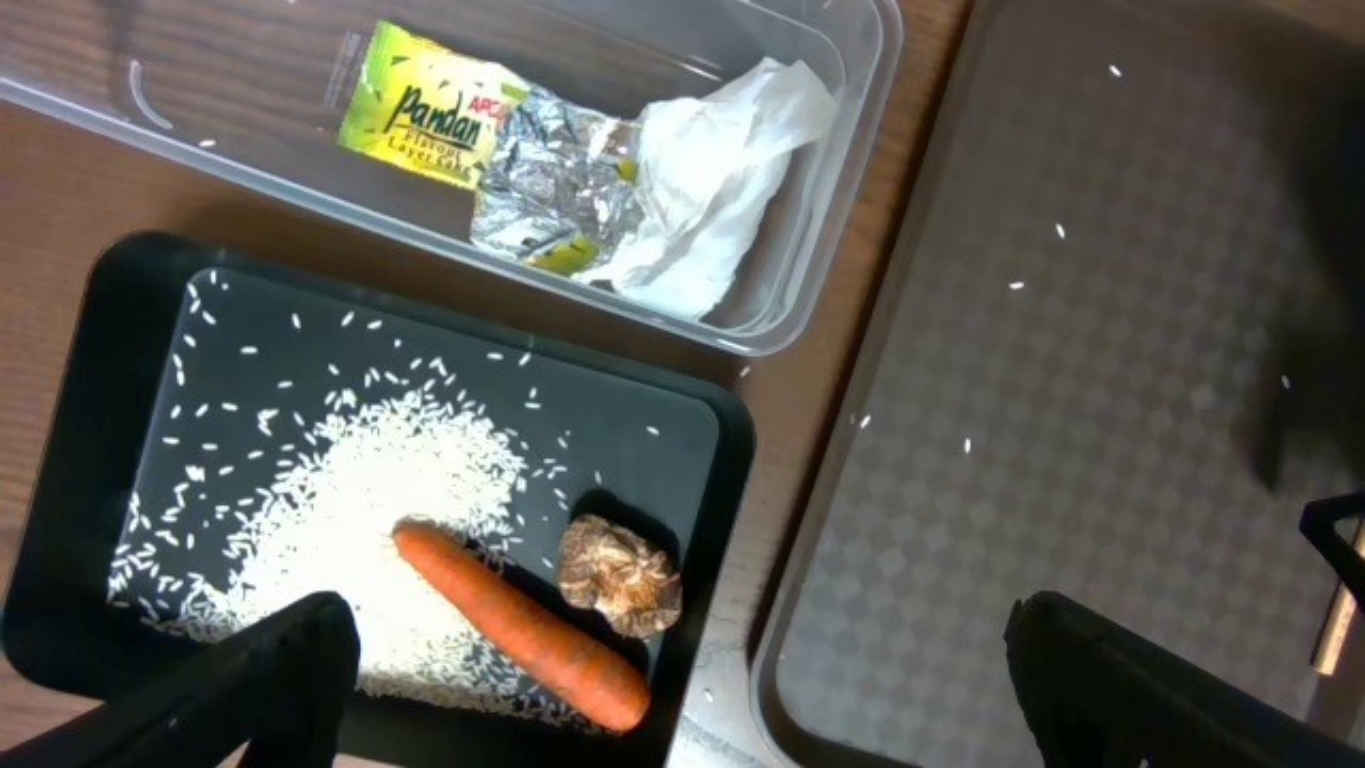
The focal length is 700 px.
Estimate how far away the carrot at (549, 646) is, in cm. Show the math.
True span ≈ 13.7 cm
Opposite edges: (394, 532), (643, 716)
Apparent span = √((643 - 394)² + (716 - 532)²) = 310 px
Depth = focal length × true span / apparent span = 700 × 13.7 / 310 = 30.9 cm
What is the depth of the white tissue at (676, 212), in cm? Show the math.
True span ≈ 11.5 cm
Opposite edges: (624, 296), (774, 59)
Apparent span = √((774 - 624)² + (296 - 59)²) = 280 px
Depth = focal length × true span / apparent span = 700 × 11.5 / 280 = 28.8 cm
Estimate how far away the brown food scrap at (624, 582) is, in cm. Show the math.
True span ≈ 6.1 cm
Opposite edges: (562, 544), (679, 615)
Apparent span = √((679 - 562)² + (615 - 544)²) = 137 px
Depth = focal length × true span / apparent span = 700 × 6.1 / 137 = 31.2 cm
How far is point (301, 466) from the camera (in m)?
0.312
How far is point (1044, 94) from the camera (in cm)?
32.7
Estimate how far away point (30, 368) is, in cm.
30.8
